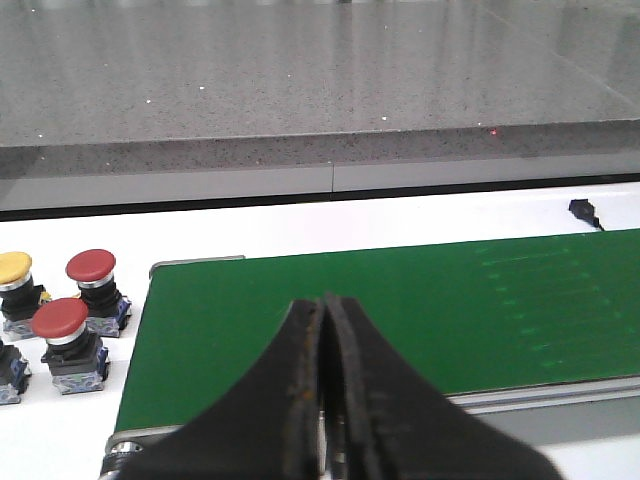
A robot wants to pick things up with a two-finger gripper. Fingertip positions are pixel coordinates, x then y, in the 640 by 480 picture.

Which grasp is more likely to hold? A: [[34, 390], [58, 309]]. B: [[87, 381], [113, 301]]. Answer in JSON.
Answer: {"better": "A", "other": "blocked"}

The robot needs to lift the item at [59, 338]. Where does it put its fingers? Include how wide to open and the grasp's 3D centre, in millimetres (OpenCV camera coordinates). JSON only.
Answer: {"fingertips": [[28, 361], [109, 324]], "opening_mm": 59, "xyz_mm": [-191, 95, 378]}

